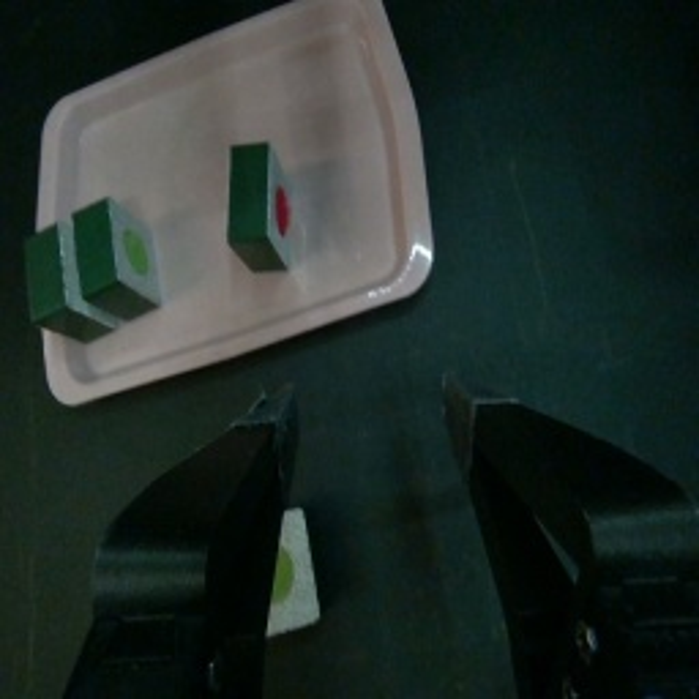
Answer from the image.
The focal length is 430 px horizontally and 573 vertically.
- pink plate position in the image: (372, 124)
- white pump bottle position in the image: Not in the image.
